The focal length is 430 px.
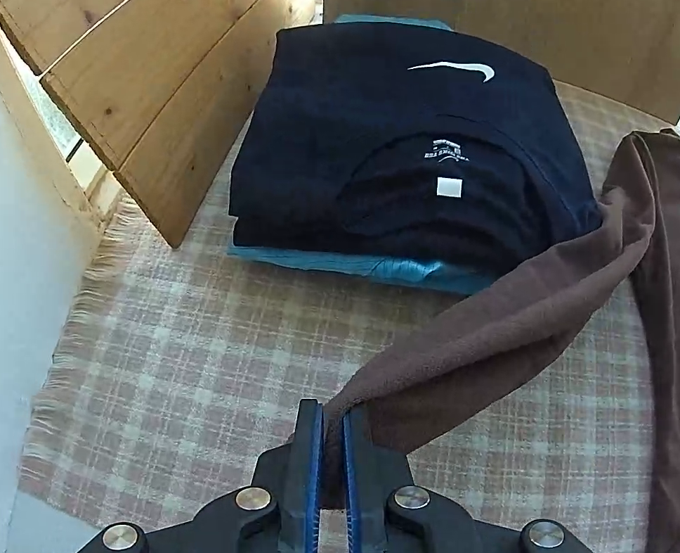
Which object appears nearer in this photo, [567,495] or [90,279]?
[567,495]

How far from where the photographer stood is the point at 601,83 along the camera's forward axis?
474mm

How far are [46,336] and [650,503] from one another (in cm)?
50.3

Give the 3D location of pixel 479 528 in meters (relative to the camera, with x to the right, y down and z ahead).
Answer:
(0.027, 0.048, 0.069)

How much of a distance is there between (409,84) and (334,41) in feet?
0.297

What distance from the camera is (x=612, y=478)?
0.255m

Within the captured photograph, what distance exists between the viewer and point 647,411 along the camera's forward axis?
28.2cm

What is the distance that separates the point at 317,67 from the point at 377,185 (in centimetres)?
14.2

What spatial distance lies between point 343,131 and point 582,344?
254 millimetres

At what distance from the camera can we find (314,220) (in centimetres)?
27.9

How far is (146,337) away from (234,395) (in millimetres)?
85

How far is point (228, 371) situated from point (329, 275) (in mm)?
106

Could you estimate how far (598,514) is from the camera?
0.793 ft

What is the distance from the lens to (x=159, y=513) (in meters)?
0.239

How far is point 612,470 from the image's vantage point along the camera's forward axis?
0.848 feet

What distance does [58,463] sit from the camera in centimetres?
24.8

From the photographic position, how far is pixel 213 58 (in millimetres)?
356

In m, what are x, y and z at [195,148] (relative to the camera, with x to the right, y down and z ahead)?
(-0.127, -0.114, 0.354)

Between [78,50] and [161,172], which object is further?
[161,172]

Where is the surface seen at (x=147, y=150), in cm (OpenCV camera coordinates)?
(-14.6, -9.7, 29.7)
